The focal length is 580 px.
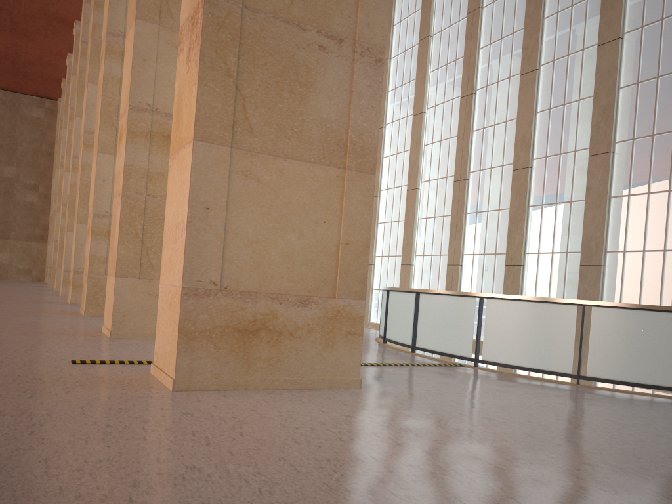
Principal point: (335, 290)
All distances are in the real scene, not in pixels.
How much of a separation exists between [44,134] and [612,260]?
5373 centimetres

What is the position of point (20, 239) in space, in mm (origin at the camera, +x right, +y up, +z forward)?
(-29572, 4771, 54462)

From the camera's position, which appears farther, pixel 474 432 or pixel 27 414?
pixel 474 432

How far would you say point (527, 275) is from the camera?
20571mm

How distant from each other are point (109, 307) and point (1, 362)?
5.11 m

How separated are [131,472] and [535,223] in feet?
60.3

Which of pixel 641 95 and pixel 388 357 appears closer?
pixel 388 357

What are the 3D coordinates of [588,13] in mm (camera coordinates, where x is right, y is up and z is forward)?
(8279, 9077, 19055)

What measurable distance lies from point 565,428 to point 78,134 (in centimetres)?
3088

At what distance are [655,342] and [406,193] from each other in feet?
56.8

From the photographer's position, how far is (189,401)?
24.6ft

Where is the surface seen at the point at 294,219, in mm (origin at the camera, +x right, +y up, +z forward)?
(-640, 1084, 8920)

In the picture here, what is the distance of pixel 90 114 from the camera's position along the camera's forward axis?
25.6m

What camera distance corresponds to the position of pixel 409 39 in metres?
28.1

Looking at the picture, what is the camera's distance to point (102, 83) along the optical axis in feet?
65.1

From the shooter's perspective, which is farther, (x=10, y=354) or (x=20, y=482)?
(x=10, y=354)

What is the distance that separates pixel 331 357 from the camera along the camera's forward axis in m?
9.29

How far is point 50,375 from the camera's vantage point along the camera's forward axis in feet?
28.0

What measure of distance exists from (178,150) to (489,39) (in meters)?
18.4

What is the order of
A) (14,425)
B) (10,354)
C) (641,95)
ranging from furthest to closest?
(641,95), (10,354), (14,425)

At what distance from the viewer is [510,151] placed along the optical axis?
856 inches

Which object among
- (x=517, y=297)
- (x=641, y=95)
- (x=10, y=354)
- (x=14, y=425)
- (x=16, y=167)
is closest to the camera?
(x=14, y=425)

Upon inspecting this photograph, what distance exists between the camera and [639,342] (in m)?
11.5
